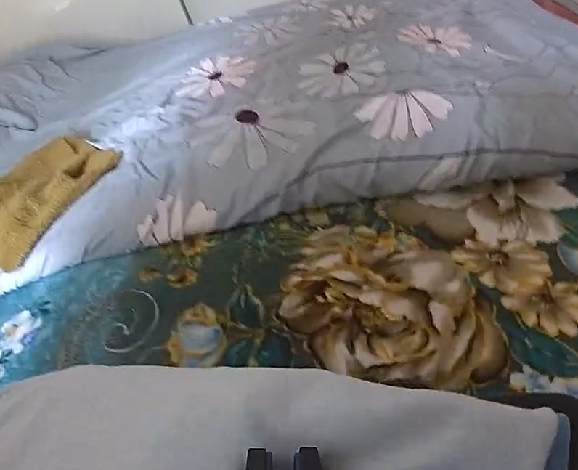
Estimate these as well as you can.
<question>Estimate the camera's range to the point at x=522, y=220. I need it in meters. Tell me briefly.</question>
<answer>The z-distance from the camera to the point at x=522, y=220 is 0.422m.</answer>
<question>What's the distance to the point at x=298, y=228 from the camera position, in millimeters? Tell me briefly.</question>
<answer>The camera sees the point at x=298, y=228 at a depth of 505mm.</answer>
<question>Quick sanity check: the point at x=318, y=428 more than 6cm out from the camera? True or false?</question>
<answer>True</answer>
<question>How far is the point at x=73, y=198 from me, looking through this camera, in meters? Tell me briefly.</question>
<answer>The depth of the point at x=73, y=198 is 0.646m.</answer>
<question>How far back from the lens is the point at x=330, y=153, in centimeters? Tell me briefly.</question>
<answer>The point at x=330, y=153 has a depth from the camera of 50.5cm.</answer>
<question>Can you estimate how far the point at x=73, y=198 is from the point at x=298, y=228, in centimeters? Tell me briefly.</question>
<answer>The vector from the point at x=298, y=228 to the point at x=73, y=198 has a length of 37.7cm.</answer>
